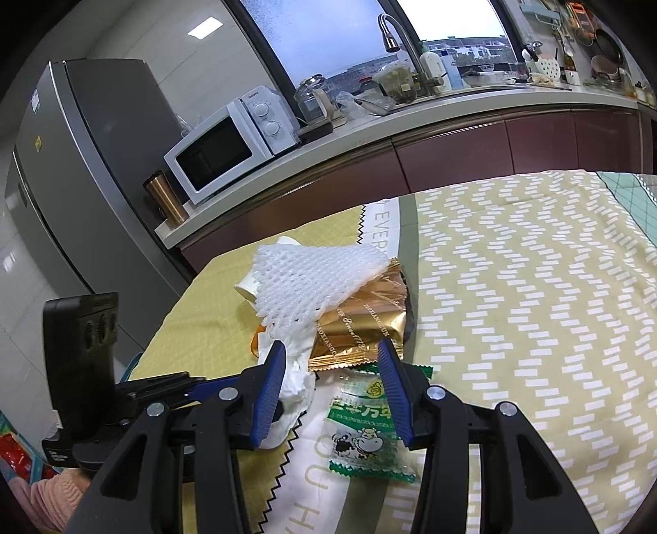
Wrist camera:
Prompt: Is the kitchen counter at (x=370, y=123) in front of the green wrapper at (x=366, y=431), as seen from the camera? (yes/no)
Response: no

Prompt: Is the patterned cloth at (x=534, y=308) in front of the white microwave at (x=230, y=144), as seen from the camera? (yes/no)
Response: yes

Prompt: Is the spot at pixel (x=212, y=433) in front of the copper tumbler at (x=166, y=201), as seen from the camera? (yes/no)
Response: yes

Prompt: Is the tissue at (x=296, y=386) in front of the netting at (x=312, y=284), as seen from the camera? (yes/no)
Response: yes

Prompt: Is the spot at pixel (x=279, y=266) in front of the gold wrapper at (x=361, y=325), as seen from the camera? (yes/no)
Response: no

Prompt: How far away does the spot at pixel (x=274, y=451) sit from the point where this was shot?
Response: The spot at pixel (x=274, y=451) sits about 5.8 in away.

